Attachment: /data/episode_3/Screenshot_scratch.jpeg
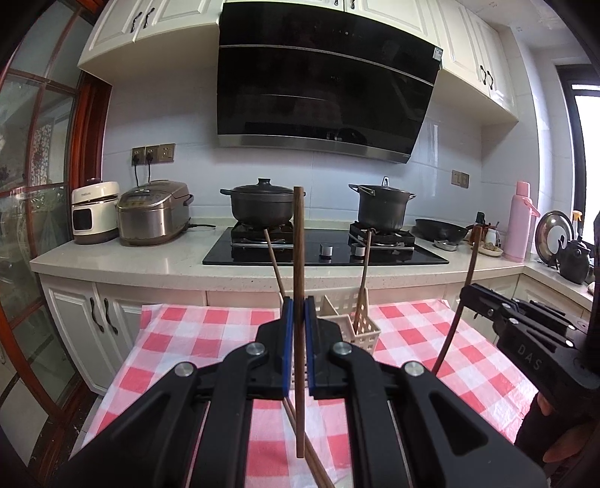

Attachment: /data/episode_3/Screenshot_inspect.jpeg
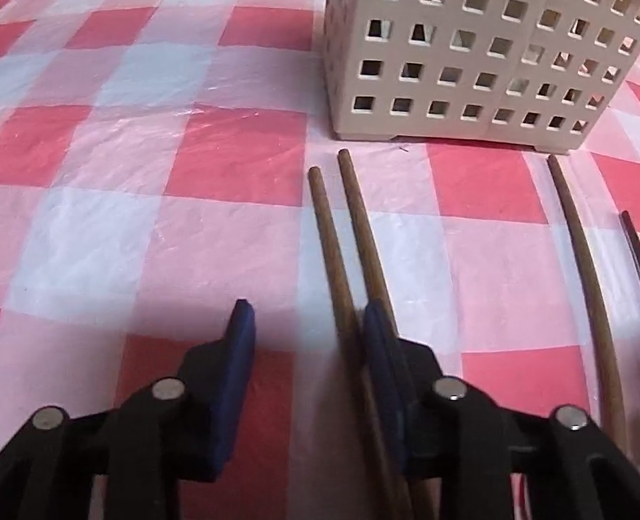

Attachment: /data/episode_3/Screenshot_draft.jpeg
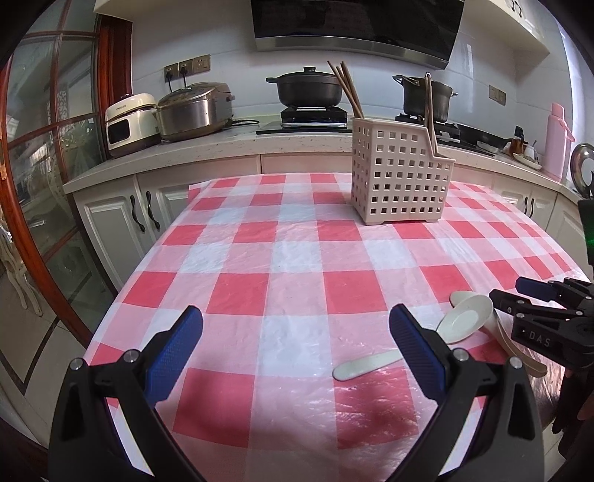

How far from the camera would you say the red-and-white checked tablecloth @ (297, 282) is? 231 mm
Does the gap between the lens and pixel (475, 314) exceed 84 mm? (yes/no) yes
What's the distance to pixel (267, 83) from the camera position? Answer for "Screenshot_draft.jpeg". 877 mm
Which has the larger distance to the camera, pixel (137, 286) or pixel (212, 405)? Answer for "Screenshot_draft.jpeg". pixel (137, 286)
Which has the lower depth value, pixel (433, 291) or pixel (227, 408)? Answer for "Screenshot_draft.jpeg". pixel (227, 408)
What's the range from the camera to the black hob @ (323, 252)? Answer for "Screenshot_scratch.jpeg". 668 mm
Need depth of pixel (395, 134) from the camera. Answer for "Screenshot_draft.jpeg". 246 mm
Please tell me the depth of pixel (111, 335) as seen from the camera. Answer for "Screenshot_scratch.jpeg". 544 mm
